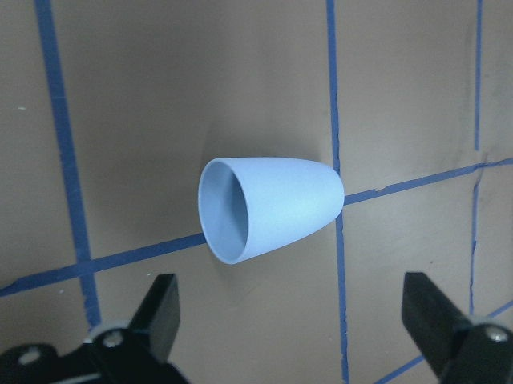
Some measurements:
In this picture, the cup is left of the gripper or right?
left
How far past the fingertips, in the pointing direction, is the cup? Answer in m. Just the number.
0.10
